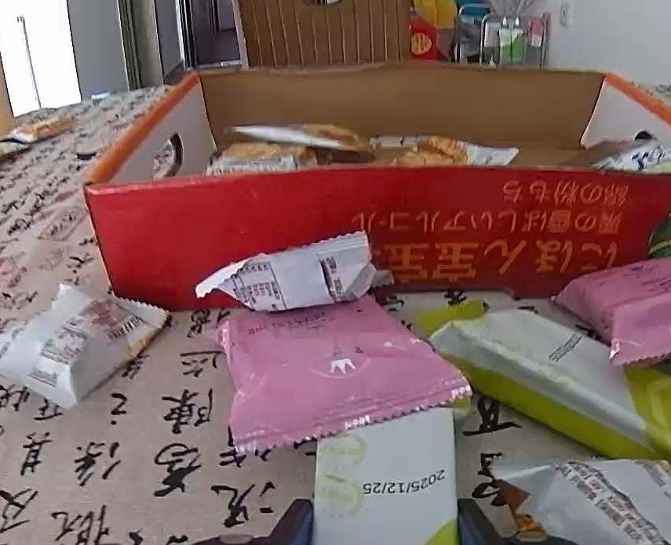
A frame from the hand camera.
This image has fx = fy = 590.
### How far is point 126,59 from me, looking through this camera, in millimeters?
Approximately 3257 millimeters.

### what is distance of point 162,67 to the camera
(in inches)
About 155.3 inches from the camera.

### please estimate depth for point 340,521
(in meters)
I'd say 0.125 meters.

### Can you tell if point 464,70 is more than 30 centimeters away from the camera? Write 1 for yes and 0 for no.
1

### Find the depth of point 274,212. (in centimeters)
It's roughly 24.4 centimeters from the lens.

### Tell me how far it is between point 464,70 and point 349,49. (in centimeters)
It comes to 86.4 centimeters.

